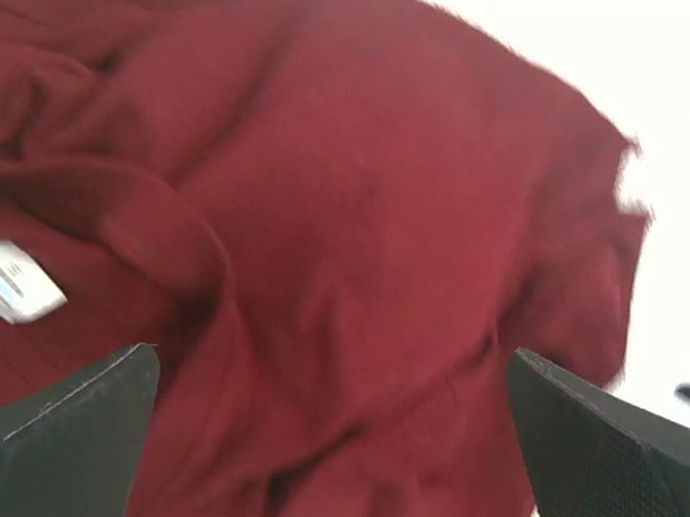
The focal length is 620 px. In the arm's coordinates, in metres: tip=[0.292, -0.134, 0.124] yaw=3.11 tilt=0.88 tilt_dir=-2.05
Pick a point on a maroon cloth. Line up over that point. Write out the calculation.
Maroon cloth: at (300, 184)
Spot straight below the gripper: (223, 316)
Gap right in the image ≈ 0.030 m
Gap up in the image ≈ 0.047 m
Image right, in the arm's axes = (cos(yaw), sin(yaw)) = (cos(3.11), sin(3.11)) = (-1.000, 0.032)
Image up, in the arm's axes = (-sin(yaw), cos(yaw)) = (-0.032, -1.000)
Move = gap right * image right + gap up * image up = 0.030 * (-1.000, 0.032) + 0.047 * (-0.032, -1.000) = (-0.032, -0.046) m
Goal = tip + move = (0.292, -0.134) + (-0.032, -0.046) = (0.260, -0.180) m
Length of the move = sqrt((-0.032)^2 + (-0.046)^2) = 0.056 m
Lined up before moving (within 0.02 m)? 0.056 >= 0.02, so no
